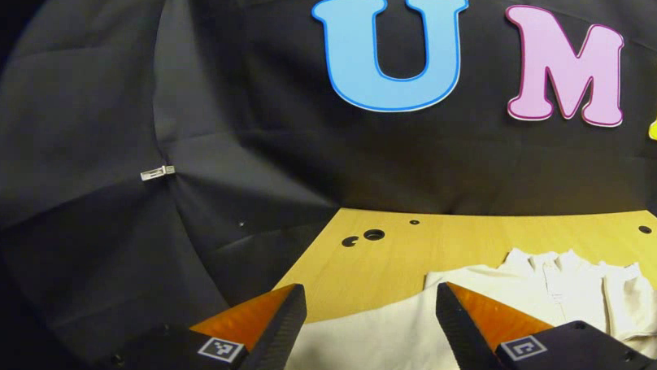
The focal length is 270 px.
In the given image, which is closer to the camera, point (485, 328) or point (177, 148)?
point (485, 328)

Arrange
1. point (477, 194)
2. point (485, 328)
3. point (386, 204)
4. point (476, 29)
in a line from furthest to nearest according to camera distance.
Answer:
point (386, 204), point (477, 194), point (476, 29), point (485, 328)

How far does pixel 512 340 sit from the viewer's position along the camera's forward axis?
65 millimetres

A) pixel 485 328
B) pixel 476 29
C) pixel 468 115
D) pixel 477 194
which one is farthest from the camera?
pixel 477 194

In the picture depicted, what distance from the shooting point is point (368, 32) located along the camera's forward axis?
45.9 cm

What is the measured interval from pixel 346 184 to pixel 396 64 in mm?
375

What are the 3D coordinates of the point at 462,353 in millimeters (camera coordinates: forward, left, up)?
(80, -53, -86)

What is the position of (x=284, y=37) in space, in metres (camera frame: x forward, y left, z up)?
(0.518, 0.118, 0.390)

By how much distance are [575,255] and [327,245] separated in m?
0.59

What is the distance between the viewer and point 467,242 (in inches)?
21.23

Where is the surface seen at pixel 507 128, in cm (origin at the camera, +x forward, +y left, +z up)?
(46.5, -39.4, 14.0)

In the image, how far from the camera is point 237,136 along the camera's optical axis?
69.2 centimetres

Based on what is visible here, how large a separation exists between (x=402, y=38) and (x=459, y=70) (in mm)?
144

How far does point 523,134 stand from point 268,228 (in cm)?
73.9

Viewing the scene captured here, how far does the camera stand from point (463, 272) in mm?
420

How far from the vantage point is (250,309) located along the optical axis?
0.11 metres

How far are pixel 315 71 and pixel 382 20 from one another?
0.20 m

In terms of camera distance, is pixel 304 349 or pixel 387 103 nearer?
pixel 304 349

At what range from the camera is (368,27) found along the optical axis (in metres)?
0.45

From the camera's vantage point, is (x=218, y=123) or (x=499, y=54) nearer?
(x=499, y=54)

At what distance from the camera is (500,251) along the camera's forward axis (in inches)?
18.75

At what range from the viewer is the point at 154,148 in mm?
576

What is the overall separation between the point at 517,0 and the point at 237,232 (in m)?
0.98
